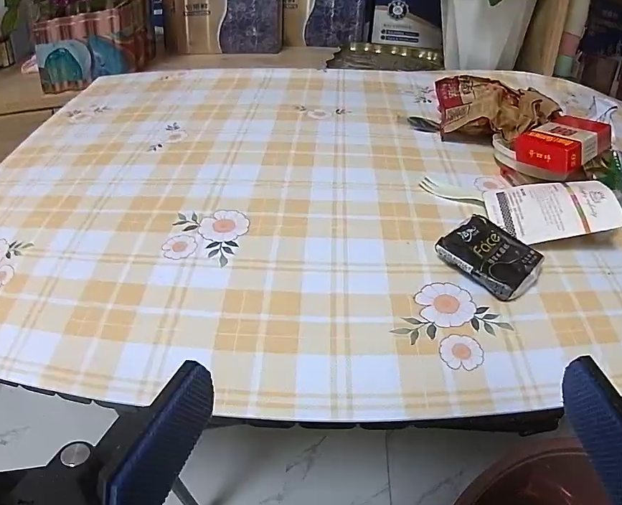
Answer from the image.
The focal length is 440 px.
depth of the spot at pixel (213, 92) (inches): 22.0
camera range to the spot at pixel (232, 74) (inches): 24.2
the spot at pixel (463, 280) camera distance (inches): 11.4
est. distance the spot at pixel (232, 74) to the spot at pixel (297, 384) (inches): 20.4
